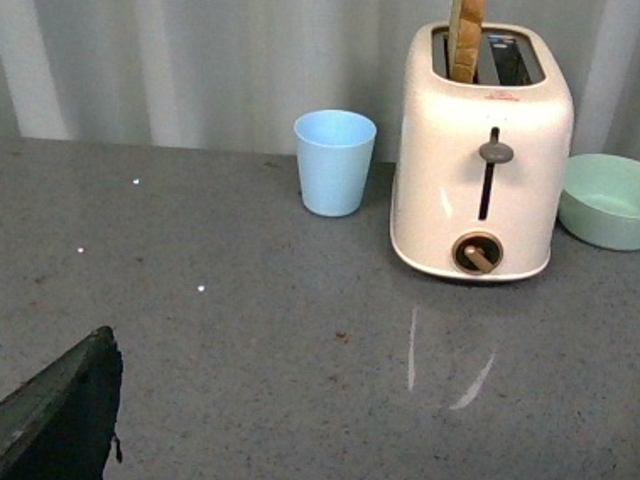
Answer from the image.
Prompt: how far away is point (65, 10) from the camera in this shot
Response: about 70.2 cm

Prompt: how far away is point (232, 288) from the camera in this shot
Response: about 56.0 cm

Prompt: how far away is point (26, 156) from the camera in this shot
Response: about 74.9 cm

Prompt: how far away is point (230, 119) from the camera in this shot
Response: about 76.4 cm

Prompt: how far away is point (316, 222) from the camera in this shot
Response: about 64.7 cm

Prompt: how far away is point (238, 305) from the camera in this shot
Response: about 54.2 cm

